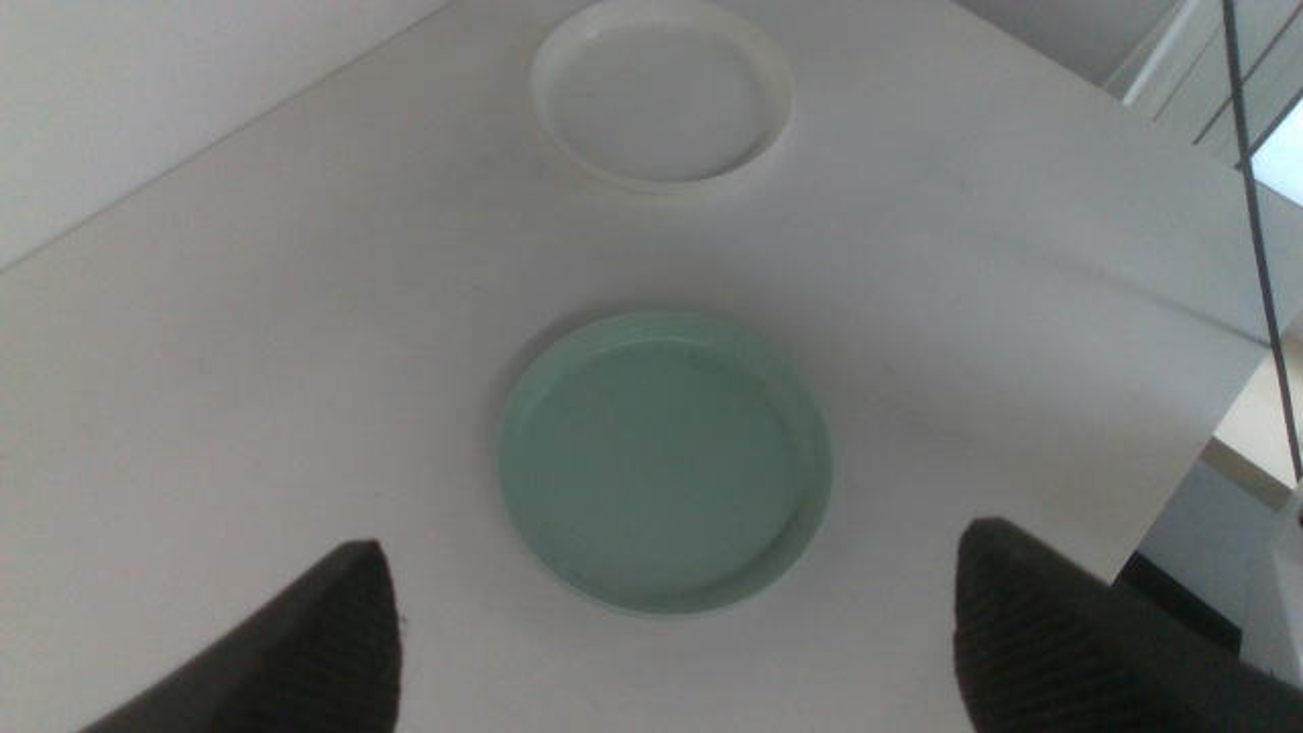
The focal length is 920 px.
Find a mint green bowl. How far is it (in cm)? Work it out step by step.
Pixel: (666, 461)
Endpoints: (499, 463), (829, 463)
Size in pixels = 829 - 499 = 330 px
Physical size ≈ 18.9 cm
Depth = focal length · physical size / size in pixels = 920 · 18.9 / 330 = 52.7 cm
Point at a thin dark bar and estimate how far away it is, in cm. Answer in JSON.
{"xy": [1277, 357], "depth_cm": 61.3}
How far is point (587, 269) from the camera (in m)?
0.622
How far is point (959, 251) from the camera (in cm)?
64.2
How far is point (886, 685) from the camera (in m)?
0.477
